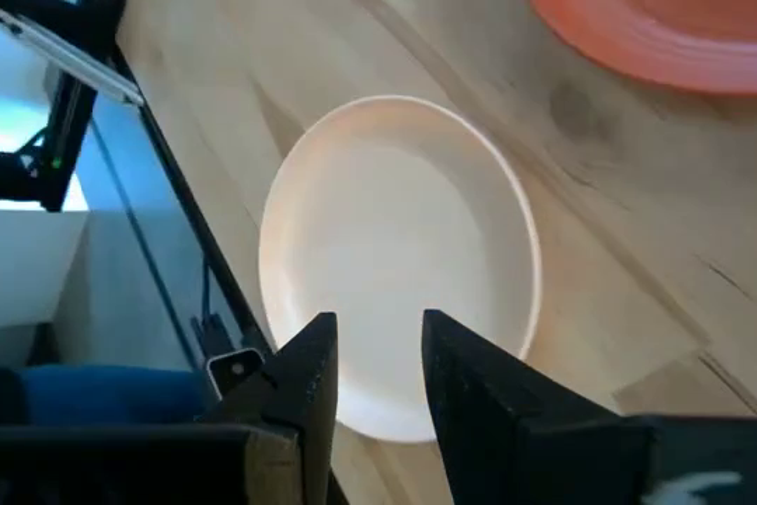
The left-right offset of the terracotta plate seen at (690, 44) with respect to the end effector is 11.2 cm right.
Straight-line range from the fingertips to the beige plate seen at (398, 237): 15.5 cm.
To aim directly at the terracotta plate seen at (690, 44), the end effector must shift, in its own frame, up.
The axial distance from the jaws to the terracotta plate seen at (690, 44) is 7.6 cm.
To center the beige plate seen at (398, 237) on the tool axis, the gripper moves 2.5 cm right and 2.7 cm down.
